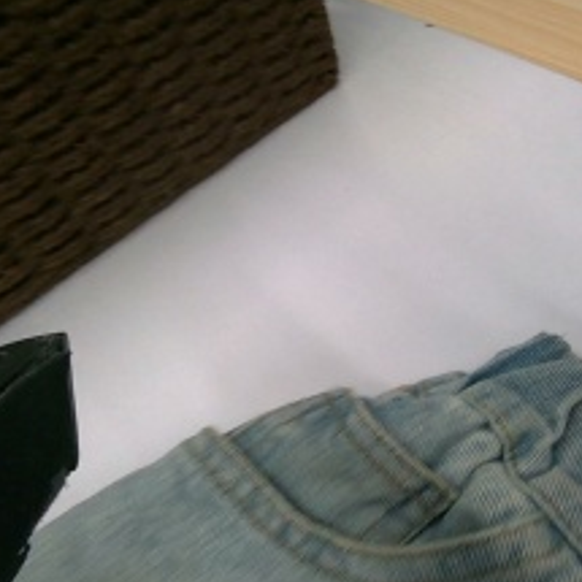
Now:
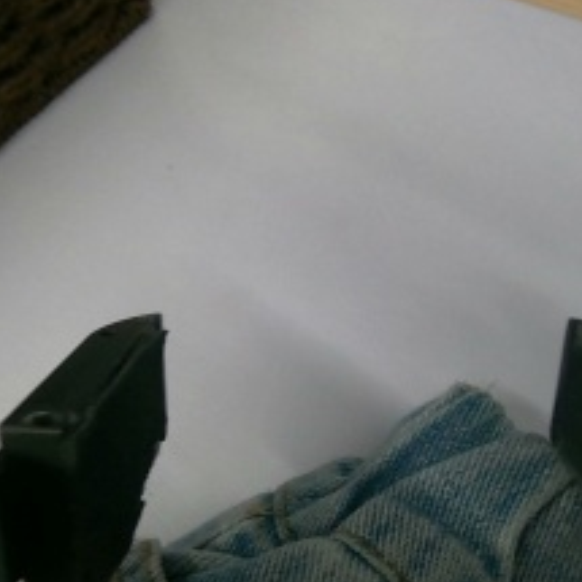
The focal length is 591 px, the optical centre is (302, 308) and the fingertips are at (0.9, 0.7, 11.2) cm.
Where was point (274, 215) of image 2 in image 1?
[417, 226]
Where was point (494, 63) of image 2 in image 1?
out of view
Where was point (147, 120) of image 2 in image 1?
[331, 156]
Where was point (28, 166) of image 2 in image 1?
[244, 180]
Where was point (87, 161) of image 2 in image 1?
[287, 180]
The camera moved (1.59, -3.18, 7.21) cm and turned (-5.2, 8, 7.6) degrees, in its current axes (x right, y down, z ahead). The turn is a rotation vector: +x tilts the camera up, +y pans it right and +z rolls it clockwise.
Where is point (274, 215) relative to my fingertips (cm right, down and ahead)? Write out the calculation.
Same point in image 1: (417, 226)
Lens distortion: small
Without the rotation = (417, 226) rotated by (5.2, -8, -7.6) degrees = (319, 163)
Shift in y = 163 - 215 = -52 px
Pixels from centre = 163 - 308 = -145 px
Depth = (focal length * move down - pixels from centre * move ahead) / shift = (591 * (-3.18) - (-145) * 7.21) / (-52) = (-1879.38 - (-1045.45)) / (-52) = -833.93 / (-52) = 16.0 cm
Right of the camera = (x - centre x) * depth / focal length = (274 - 302) * 16.0 / 591 = -0.8 cm
Down from the camera = (y - centre y) * depth / focal length = (215 - 308) * 16.0 / 591 = -2.5 cm
Offset = (right, down, depth) - fingertips = (-0.8, -2.5, 16.0) - (0.9, 0.7, 11.2) = (-1.7, -3.2, 4.8) cm
Between the fingers? no
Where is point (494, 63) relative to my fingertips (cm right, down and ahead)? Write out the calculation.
Same point in image 1: out of view, so can't triangulate
Depth by eye: about 17.6 cm
Right of the camera = (x - centre x) * depth / focal length = (494 - 302) * 17.6 / 591 = 5.7 cm
Down from the camera = (y - centre y) * depth / focal length = (63 - 308) * 17.6 / 591 = -7.3 cm
Offset = (right, down, depth) - fingertips = (5.7, -7.3, 17.6) - (0.9, 0.7, 11.2) = (4.8, -8.0, 6.4) cm
Between the fingers? no
